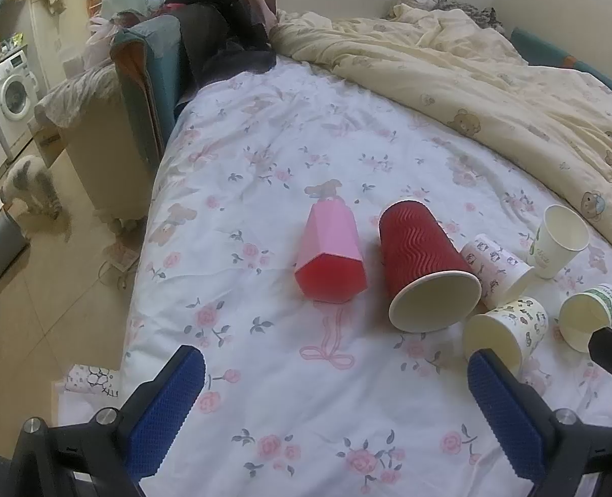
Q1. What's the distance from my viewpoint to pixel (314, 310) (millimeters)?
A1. About 293 millimeters.

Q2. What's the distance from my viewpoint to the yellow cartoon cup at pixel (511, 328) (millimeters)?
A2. About 207 millimeters.

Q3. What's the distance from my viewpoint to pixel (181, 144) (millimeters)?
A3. About 456 millimeters.

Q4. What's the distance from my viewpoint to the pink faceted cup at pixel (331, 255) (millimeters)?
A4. About 260 millimeters.

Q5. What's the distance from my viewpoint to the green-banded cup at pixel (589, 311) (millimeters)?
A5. About 228 millimeters.

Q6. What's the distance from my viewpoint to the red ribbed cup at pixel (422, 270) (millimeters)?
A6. About 236 millimeters.

